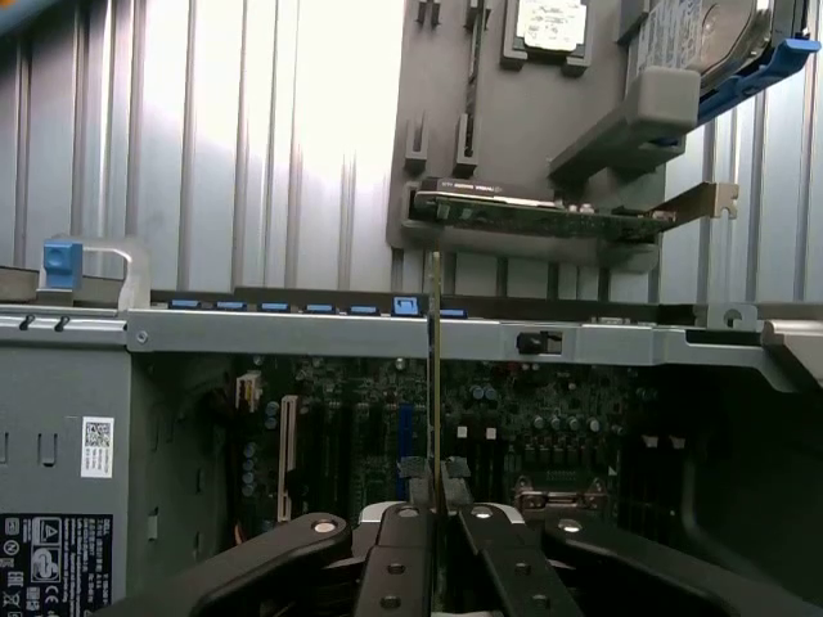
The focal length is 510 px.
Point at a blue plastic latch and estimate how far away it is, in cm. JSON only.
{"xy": [63, 256], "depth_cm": 21.3}
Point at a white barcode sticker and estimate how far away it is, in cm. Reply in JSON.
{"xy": [98, 446], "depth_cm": 21.4}
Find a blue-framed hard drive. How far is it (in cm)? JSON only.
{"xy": [720, 32], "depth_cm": 26.3}
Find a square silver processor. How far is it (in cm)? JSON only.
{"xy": [551, 23], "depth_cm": 36.2}
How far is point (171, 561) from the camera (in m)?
0.266
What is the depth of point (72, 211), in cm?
36.8
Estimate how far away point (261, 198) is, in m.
0.376
